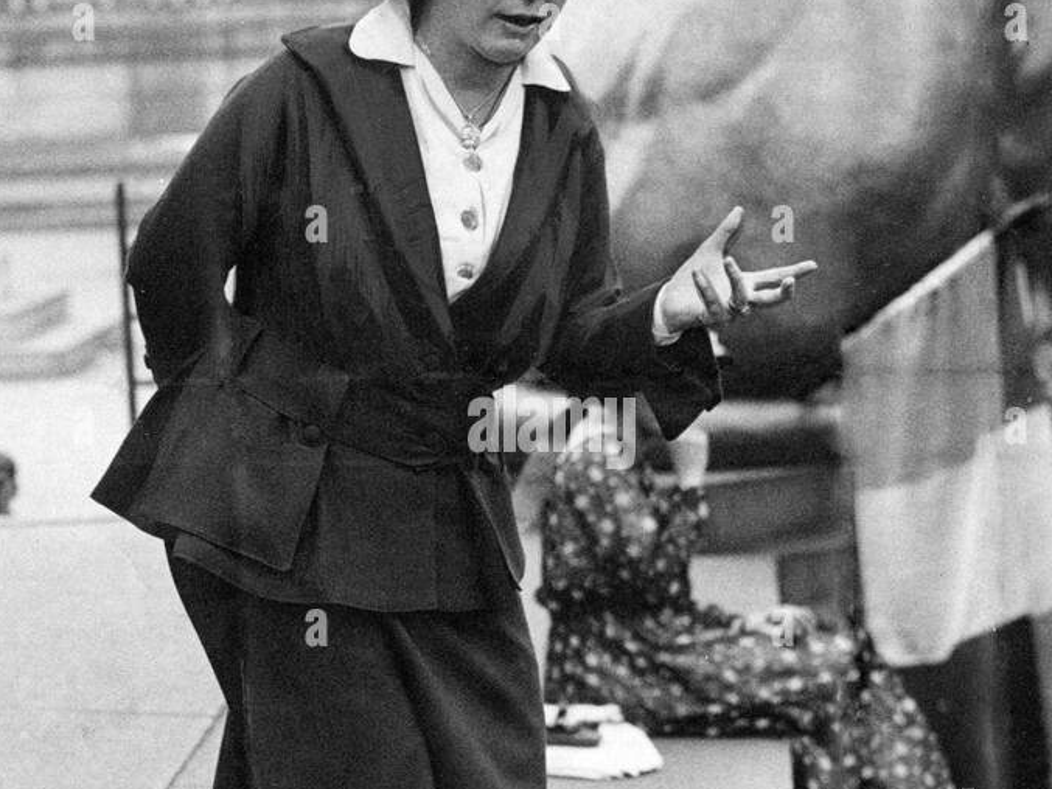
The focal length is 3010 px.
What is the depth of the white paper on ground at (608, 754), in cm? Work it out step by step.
Edges: (546, 766), (661, 754)
Physical size ≈ 25.0 cm
Size in pixels = √((661 - 546)² + (766 - 754)²) = 116 px
Distance = focal length · physical size / size in pixels = 3010 · 25.0 / 116 = 648.7 cm
